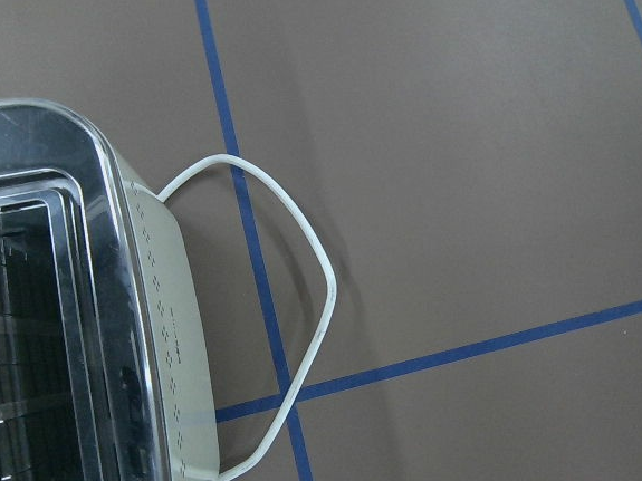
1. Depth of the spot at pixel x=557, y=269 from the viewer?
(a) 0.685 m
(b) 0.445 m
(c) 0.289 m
(b)
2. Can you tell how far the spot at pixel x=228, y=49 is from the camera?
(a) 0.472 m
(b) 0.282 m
(a)
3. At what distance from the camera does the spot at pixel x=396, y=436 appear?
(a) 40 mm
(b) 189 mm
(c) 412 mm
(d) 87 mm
(c)
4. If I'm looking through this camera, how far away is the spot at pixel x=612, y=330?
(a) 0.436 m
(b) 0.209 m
(a)
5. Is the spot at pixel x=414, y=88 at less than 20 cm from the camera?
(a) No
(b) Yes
(a)
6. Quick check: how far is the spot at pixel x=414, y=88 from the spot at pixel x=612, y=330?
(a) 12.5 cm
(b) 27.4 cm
(b)
